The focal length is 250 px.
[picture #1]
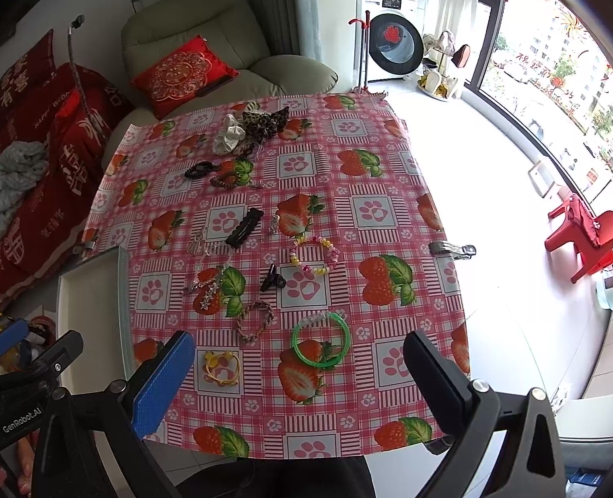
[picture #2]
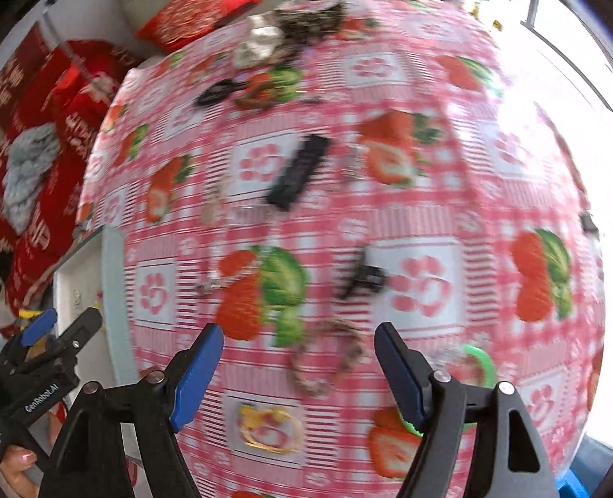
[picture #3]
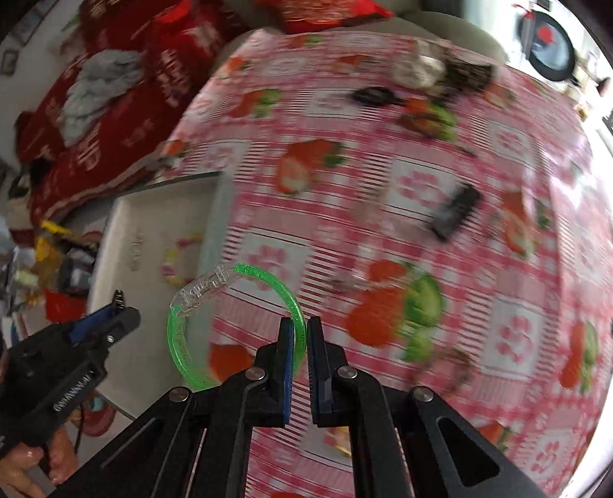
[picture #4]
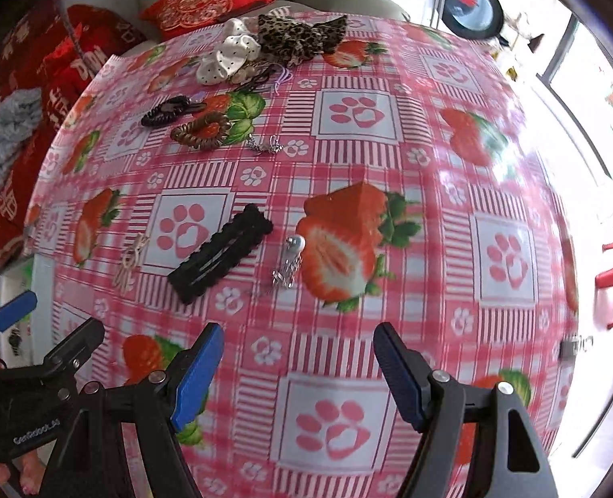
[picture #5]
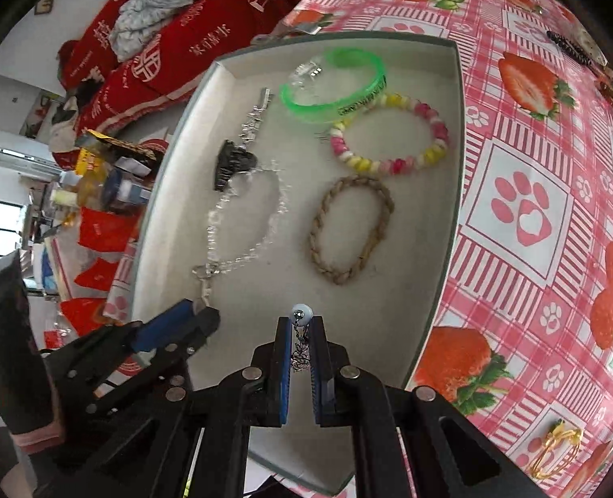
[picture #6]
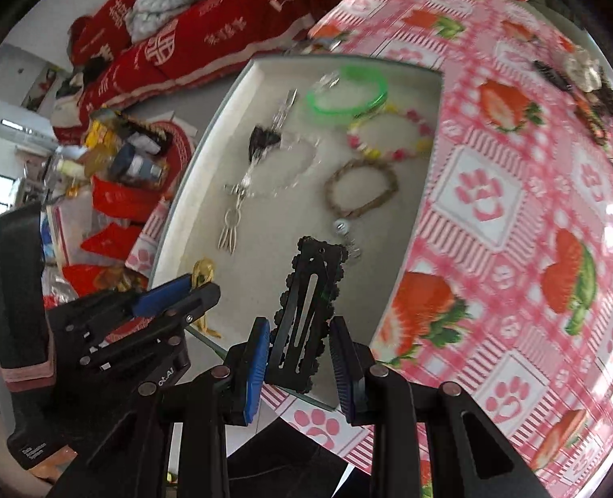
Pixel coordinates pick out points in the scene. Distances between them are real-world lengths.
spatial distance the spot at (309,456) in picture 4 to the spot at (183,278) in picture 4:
14.6 cm
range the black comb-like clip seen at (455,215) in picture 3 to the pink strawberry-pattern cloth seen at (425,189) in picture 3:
4.2 cm
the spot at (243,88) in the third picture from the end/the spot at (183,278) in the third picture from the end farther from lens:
the spot at (243,88) in the third picture from the end
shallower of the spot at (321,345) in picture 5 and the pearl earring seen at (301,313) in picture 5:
the spot at (321,345) in picture 5
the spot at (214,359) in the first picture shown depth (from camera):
30.3 cm
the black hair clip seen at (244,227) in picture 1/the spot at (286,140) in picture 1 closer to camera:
the black hair clip seen at (244,227) in picture 1
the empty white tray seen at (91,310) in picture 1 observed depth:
33.4 cm
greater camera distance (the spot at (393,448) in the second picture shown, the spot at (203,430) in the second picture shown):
the spot at (203,430) in the second picture shown
